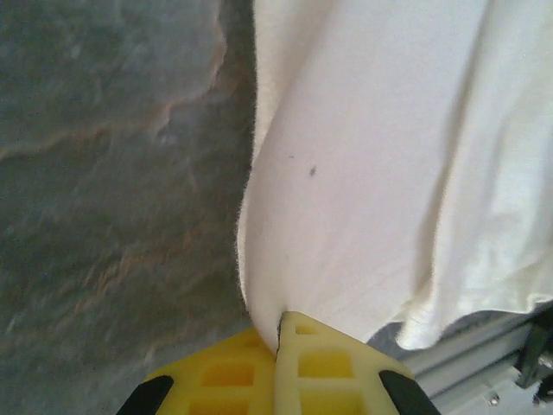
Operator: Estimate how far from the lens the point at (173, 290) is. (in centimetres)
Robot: Around 9.2 centimetres.
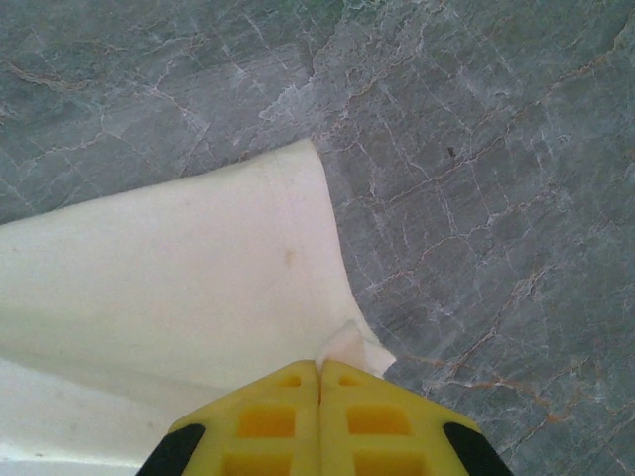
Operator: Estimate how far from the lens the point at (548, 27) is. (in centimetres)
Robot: Around 18.2 centimetres.
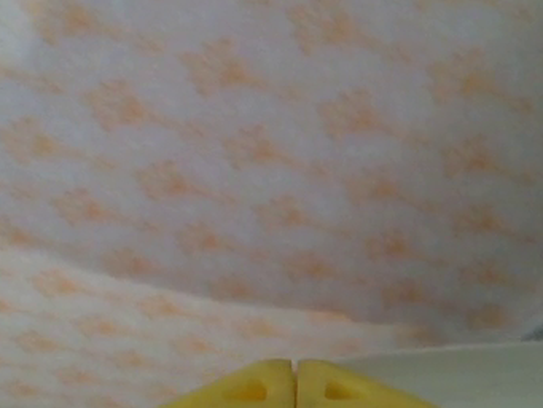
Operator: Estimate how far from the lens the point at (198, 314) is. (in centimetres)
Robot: Around 76.4 centimetres.
